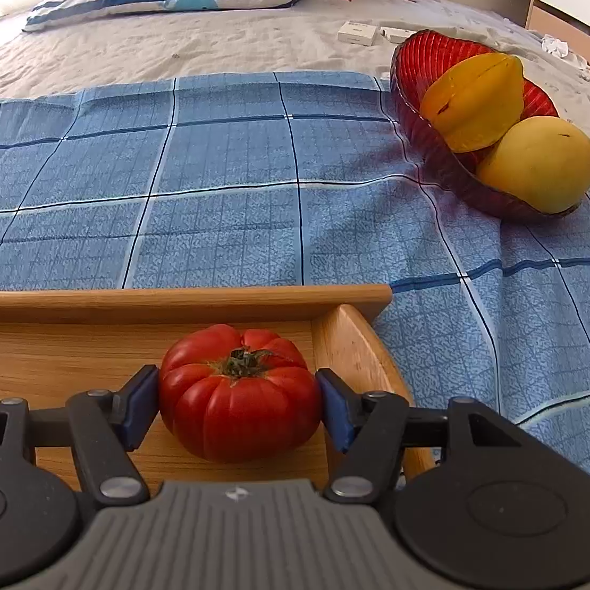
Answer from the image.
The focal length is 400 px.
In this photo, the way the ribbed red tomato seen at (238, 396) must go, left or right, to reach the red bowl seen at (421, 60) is right.
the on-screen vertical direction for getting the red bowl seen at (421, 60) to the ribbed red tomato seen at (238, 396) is down
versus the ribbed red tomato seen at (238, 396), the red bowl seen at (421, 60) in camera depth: farther
